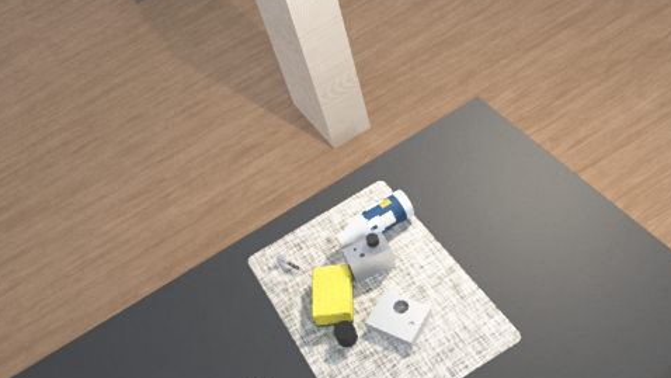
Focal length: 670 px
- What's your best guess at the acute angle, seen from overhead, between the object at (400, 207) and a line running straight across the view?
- 29 deg
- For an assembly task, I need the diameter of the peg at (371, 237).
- 22 millimetres
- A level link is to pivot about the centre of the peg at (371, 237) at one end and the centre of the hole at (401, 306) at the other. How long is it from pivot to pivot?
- 122 millimetres
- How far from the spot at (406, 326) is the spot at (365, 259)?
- 139 millimetres
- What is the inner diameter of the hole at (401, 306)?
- 27 millimetres
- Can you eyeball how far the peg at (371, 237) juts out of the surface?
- 14 millimetres
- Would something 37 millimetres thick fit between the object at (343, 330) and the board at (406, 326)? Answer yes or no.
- No
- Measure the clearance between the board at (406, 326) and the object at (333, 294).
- 26 millimetres
